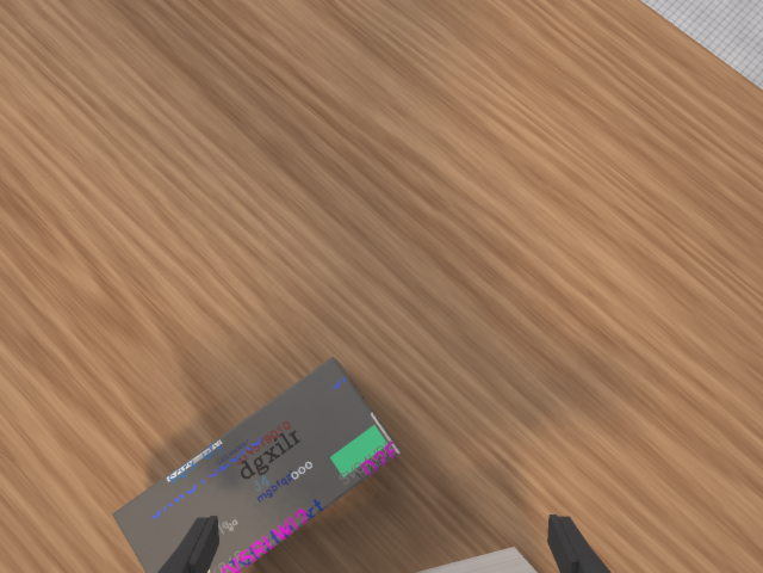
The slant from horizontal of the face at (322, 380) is 0 degrees.
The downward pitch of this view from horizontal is 77 degrees.
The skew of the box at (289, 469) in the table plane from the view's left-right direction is 36 degrees.
